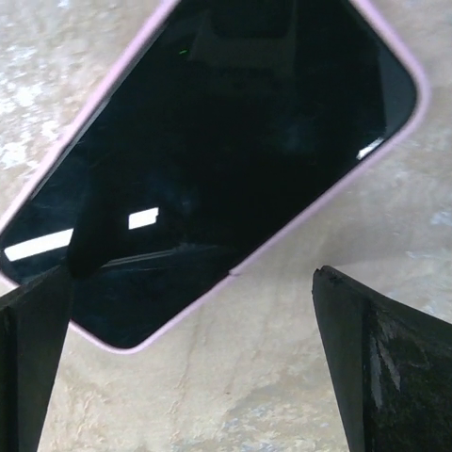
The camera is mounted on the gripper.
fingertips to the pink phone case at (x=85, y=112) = 7 cm
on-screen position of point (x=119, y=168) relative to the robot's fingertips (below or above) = above
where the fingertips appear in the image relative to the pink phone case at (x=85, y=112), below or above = below
